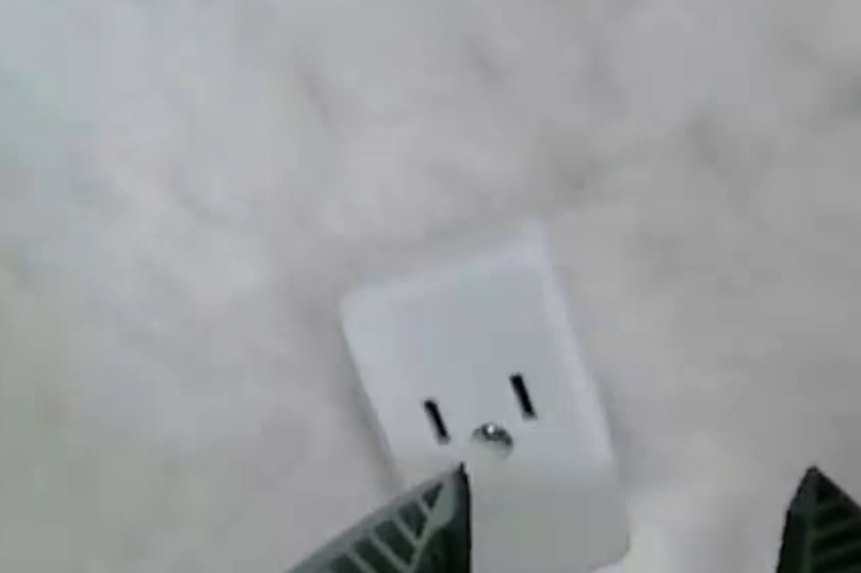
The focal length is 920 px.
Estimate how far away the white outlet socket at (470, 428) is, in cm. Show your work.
Actual size: about 3.3 cm
Edges: (391, 455), (595, 387)
Apparent size = sqrt((595 - 391)^2 + (455 - 387)^2) = 215 px
Depth = focal length * actual size / apparent size = 920 * 3.3 / 215 = 14.1 cm
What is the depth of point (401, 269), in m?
0.135
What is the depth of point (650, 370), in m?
0.141
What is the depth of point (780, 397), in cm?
14.1
